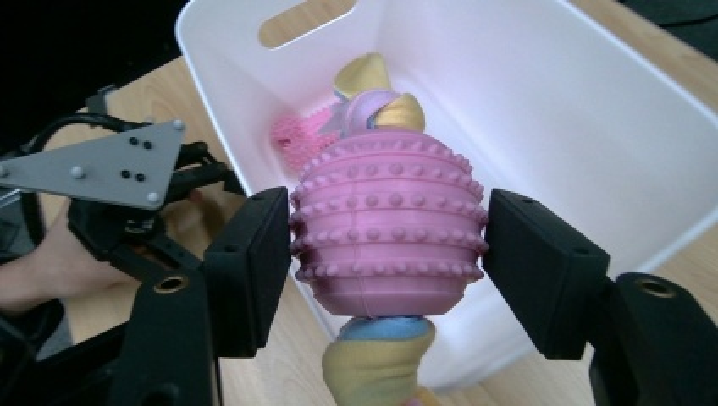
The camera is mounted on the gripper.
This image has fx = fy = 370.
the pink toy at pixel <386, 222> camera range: 8.3 centimeters.
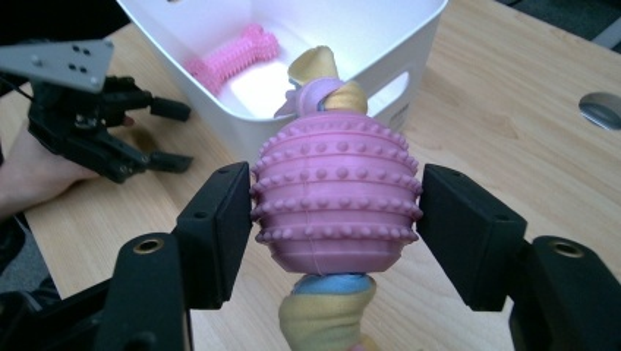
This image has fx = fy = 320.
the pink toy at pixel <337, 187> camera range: 8.3 centimeters.
